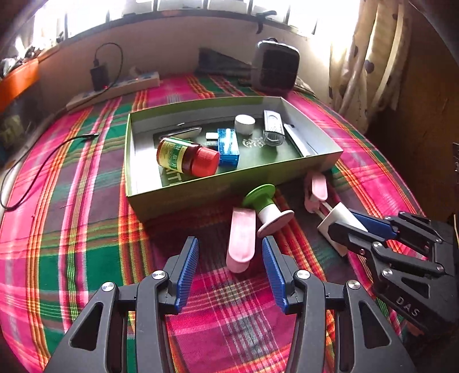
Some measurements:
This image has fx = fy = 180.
### If this photo is mirrored horizontally, which side of the white cap @ column 244, row 123 will the pink clip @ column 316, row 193 be on, right or left?
(1) right
(2) left
2

### Which edge of the image, right or left, should be trimmed inward to remove the pink clip while keeping the white cap @ column 244, row 123?
(1) right
(2) left
1

